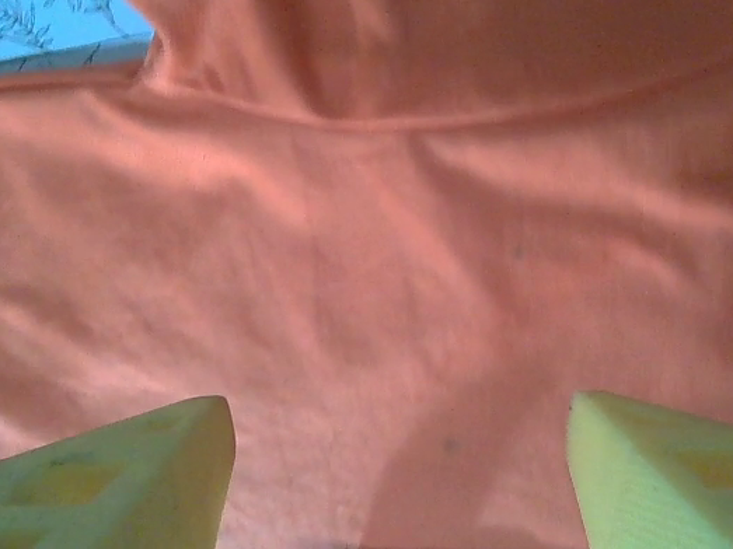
To reach the cloth at (460, 153), the hand has to go right.
From the hand camera's perspective, the cloth at (460, 153) is offset from the gripper centerline by 2.2 centimetres up.
To be level with the cloth at (460, 153), the gripper must still advance 7.6 centimetres.
